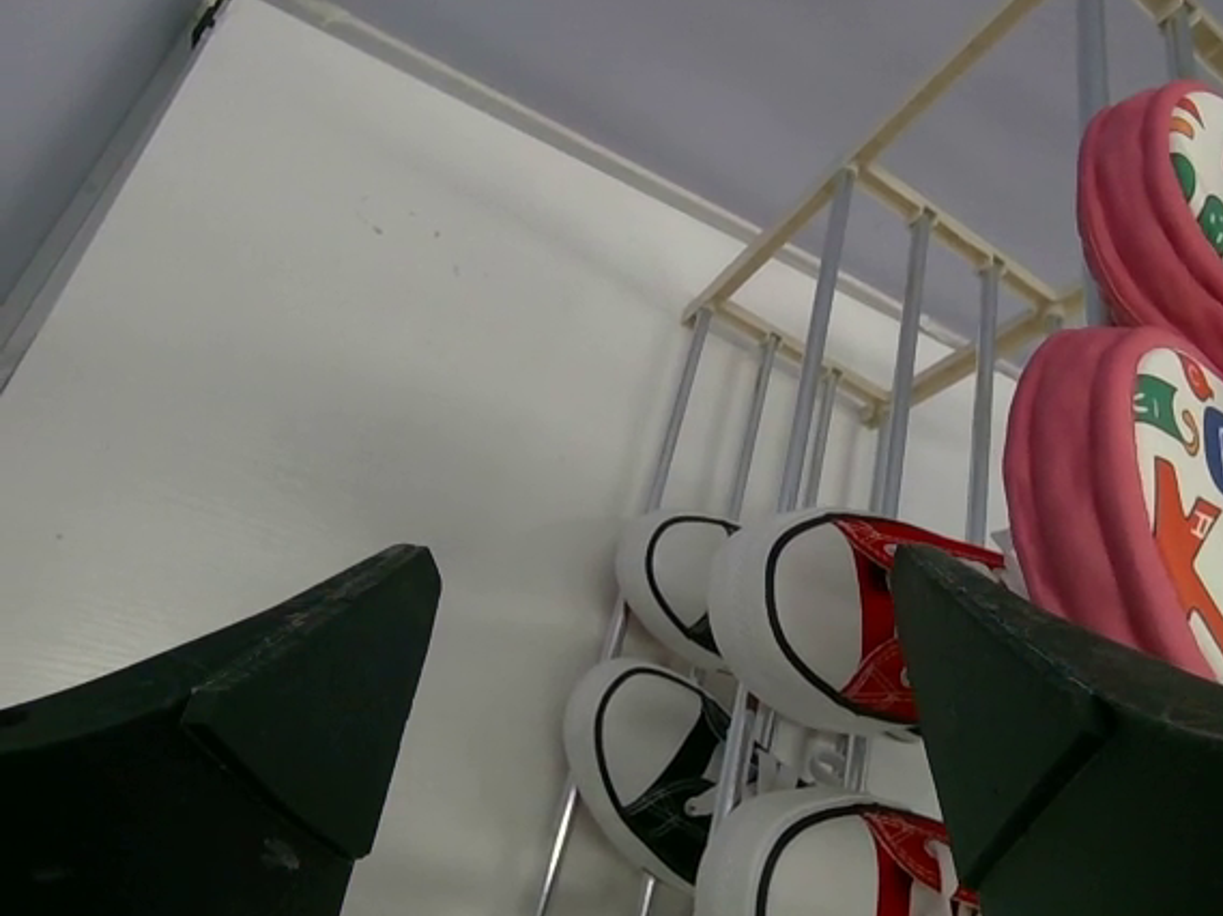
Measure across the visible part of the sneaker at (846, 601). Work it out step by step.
Actual size ≈ 8.8 cm
Endpoints: (807, 726), (873, 516)
Size in pixels = √((873 - 807)² + (726 - 516)²) = 220 px
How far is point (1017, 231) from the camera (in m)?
0.667
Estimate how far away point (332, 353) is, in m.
0.492
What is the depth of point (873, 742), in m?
0.575
